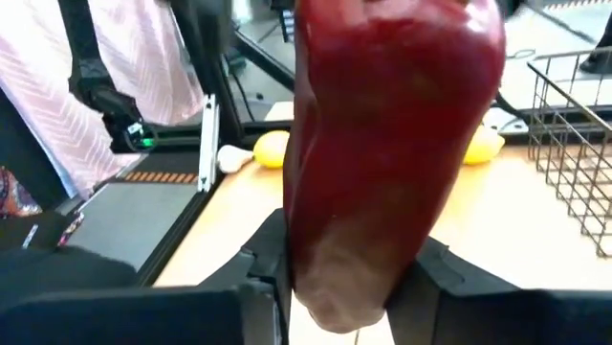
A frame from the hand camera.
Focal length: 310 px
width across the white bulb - 45 mm
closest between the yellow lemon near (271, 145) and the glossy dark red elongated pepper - The glossy dark red elongated pepper
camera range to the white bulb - 490 mm
